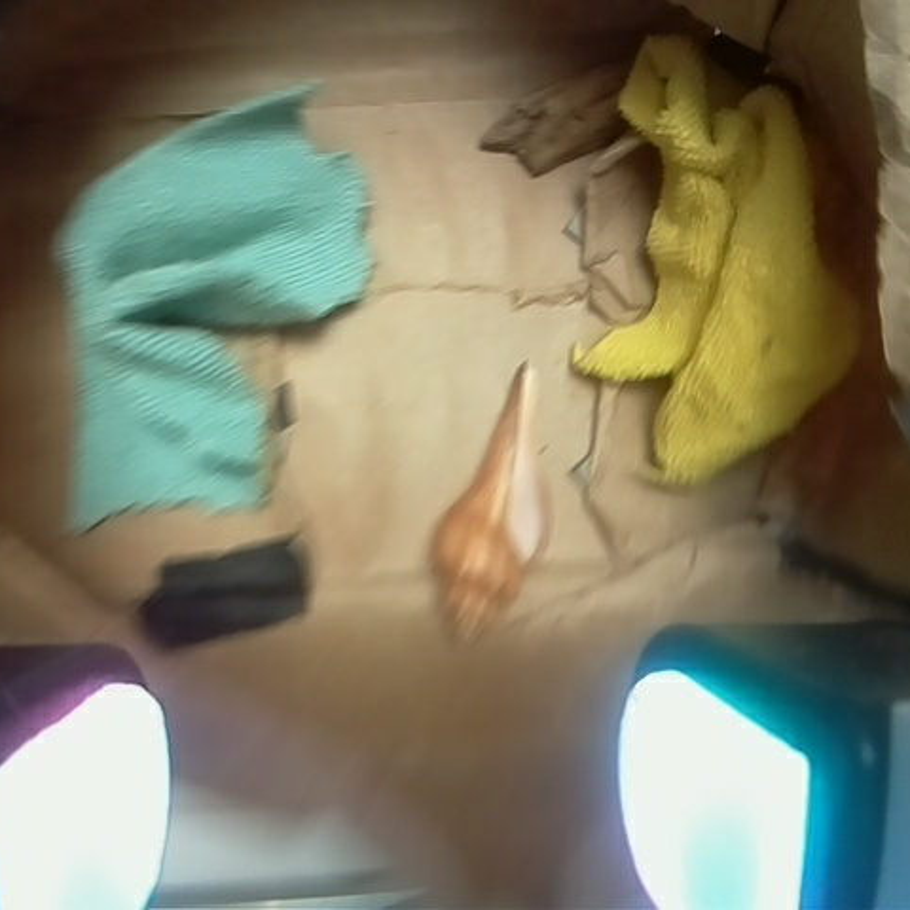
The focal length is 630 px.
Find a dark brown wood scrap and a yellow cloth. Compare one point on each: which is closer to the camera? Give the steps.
Dark brown wood scrap: pixel (562, 120), depth ~ 19.1 cm
Yellow cloth: pixel (738, 306), depth ~ 15.9 cm
Comparison: 15.9 < 19.1
Closer: yellow cloth
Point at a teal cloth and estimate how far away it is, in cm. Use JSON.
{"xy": [211, 306], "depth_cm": 17.5}
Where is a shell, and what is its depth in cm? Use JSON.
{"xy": [493, 522], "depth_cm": 18.5}
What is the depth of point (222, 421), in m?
0.180
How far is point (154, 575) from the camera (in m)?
0.193
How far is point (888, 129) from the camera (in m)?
0.104
